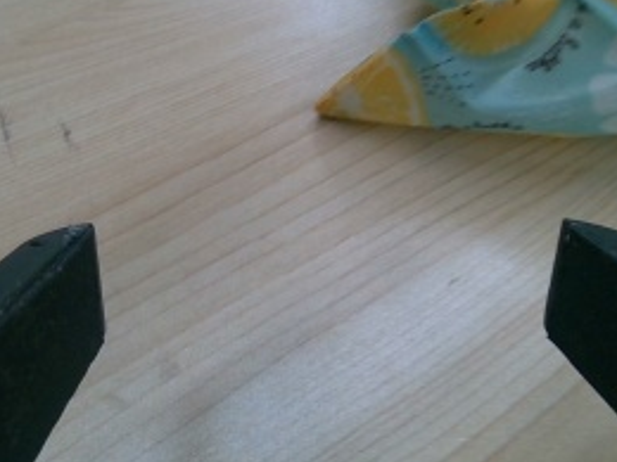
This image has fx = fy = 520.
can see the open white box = NO
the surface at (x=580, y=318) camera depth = 9.1 cm
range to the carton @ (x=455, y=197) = not found
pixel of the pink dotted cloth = not found
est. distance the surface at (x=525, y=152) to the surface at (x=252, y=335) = 11.7 cm
